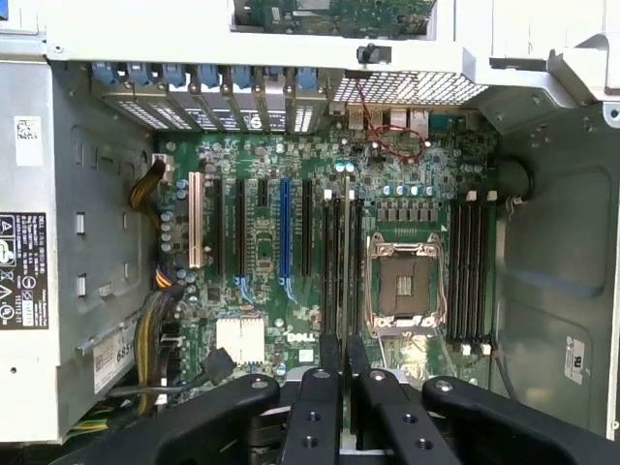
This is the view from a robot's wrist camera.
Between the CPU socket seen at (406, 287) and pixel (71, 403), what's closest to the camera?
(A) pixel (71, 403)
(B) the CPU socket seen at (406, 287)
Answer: (A) pixel (71, 403)
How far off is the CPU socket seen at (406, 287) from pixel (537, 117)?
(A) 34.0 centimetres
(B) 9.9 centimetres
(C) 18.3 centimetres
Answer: (C) 18.3 centimetres
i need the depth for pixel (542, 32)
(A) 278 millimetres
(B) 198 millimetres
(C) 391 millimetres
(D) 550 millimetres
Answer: (C) 391 millimetres
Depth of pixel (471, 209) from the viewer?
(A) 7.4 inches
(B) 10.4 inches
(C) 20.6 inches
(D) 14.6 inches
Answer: (D) 14.6 inches
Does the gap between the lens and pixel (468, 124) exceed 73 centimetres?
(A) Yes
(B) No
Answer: (B) No
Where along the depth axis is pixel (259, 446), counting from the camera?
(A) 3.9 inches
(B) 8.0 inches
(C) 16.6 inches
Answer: (A) 3.9 inches
